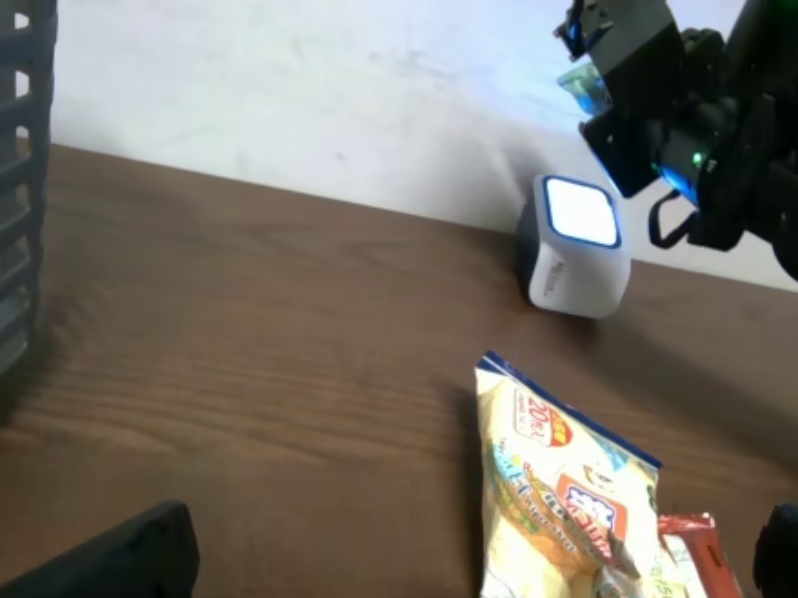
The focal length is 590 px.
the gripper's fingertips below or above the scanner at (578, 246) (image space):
below
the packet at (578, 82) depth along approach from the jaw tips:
35 cm
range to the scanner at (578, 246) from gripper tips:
43 cm
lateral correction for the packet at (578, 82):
right
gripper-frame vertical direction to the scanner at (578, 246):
down
